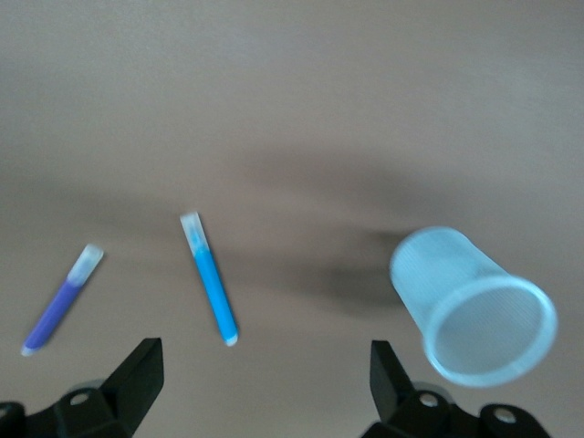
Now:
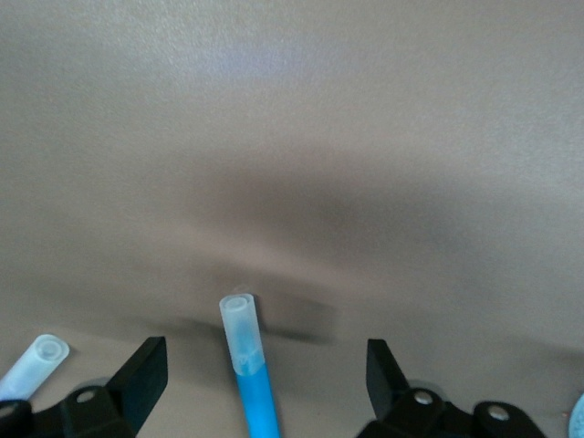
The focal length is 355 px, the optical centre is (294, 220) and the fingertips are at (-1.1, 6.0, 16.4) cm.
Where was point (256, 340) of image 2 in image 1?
[202, 236]
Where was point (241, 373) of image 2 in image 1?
[196, 256]
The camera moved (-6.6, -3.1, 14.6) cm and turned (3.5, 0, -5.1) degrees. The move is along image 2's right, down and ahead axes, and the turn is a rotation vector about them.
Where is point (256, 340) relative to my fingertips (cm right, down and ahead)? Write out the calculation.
Match in image 1: (202, 236)
Lens distortion: small
With the camera's turn undone = (202, 236) rotated by (-3.5, 0, 5.1) degrees = (200, 249)
Disparity in y = 249 - 340 = -91 px
Pixels from centre = 249 - 220 = 29 px
Depth = (focal length * move down - pixels from centre * move ahead) / disparity = (355 * (-3.1) - 29 * 14.6) / (-91) = (-1100.5 - 423.4) / (-91) = -1523.9 / (-91) = 16.7 cm
Right of the camera = (x - centre x) * depth / focal length = (256 - 294) * 16.7 / 355 = -1.8 cm
Down from the camera = (y - centre y) * depth / focal length = (340 - 220) * 16.7 / 355 = 5.6 cm
Offset = (right, down, depth) - fingertips = (-1.8, 5.6, 16.7) - (-1.1, 6.0, 16.4) = (-0.7, -0.4, 0.3) cm
Between the fingers? yes
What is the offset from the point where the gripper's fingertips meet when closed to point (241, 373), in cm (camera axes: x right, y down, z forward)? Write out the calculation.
Match in image 1: (196, 256)
Lens distortion: small
With the camera's turn undone = (196, 256) rotated by (-3.5, 0, 5.1) degrees = (191, 269)
Disparity in y = 269 - 373 = -104 px
Pixels from centre = 269 - 220 = 49 px
Depth = (focal length * move down - pixels from centre * move ahead) / disparity = (355 * (-3.1) - 49 * 14.6) / (-104) = (-1100.5 - 715.4) / (-104) = -1815.9 / (-104) = 17.5 cm
Right of the camera = (x - centre x) * depth / focal length = (241 - 294) * 17.5 / 355 = -2.6 cm
Down from the camera = (y - centre y) * depth / focal length = (373 - 220) * 17.5 / 355 = 7.5 cm
Offset = (right, down, depth) - fingertips = (-2.6, 7.5, 17.5) - (-1.1, 6.0, 16.4) = (-1.5, 1.5, 1.1) cm
Between the fingers? maybe
